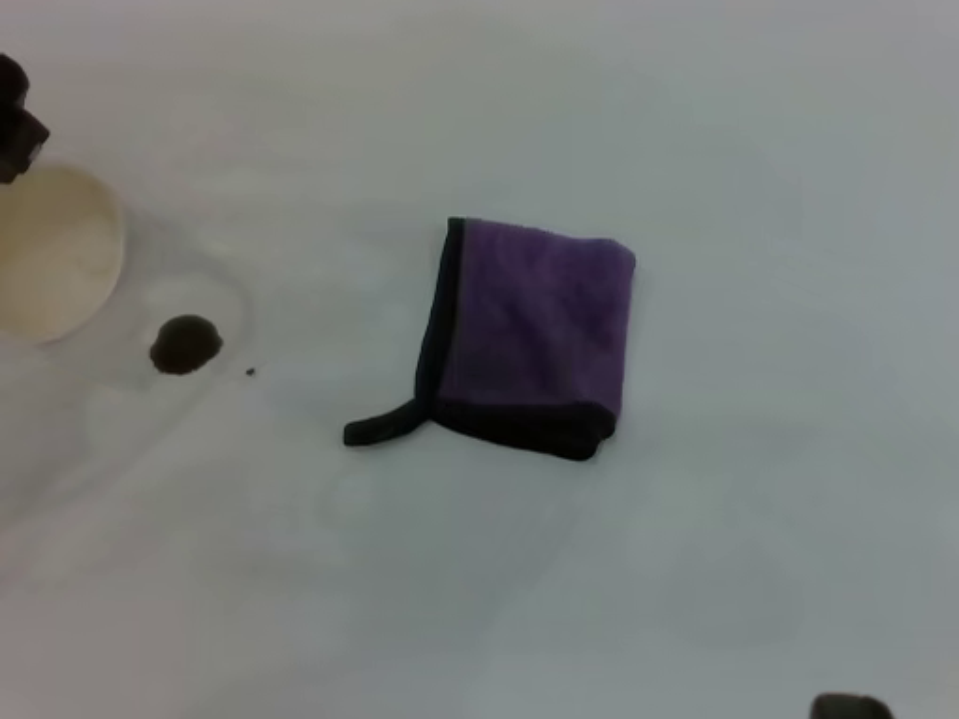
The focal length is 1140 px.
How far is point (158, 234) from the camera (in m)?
0.618
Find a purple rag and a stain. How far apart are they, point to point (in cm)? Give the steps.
Purple rag: at (523, 347), depth ~ 57.2 cm
Stain: at (185, 345), depth ~ 58.2 cm
Offset across the image ~ 17.2 cm
Depth offset = 58.2 - 57.2 = 1.0 cm
Total distance = sqrt(offset across the image**2 + depth offset**2) = sqrt(17.2**2 + 1.0**2) = 17.2 cm
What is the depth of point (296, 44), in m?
0.687
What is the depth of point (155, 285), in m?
0.602
